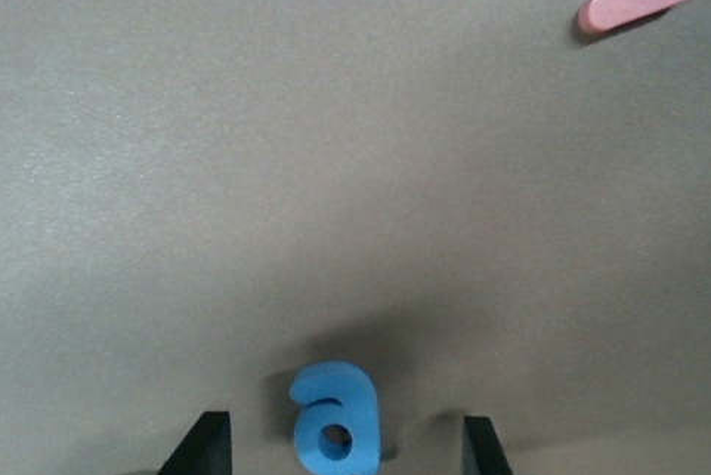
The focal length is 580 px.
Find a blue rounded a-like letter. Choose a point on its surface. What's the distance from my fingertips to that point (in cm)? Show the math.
Where the fingertips would meet: at (345, 456), depth ≈ 16.4 cm
Blue rounded a-like letter: at (339, 419), depth ≈ 15.7 cm
Forward = object depth - fingertip depth = 15.7 - 16.4 = -0.7 cm
Right of the fingertips ≈ -0.1 cm
Down from the fingertips ≈ -1.3 cm
Straight-line distance = √(forward² + right² + down²) = √((-0.7)² + (-0.1)² + (-1.3)²) = 1.5 cm
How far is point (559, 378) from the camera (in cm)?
15.8
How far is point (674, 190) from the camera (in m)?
0.145
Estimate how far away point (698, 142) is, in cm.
14.2
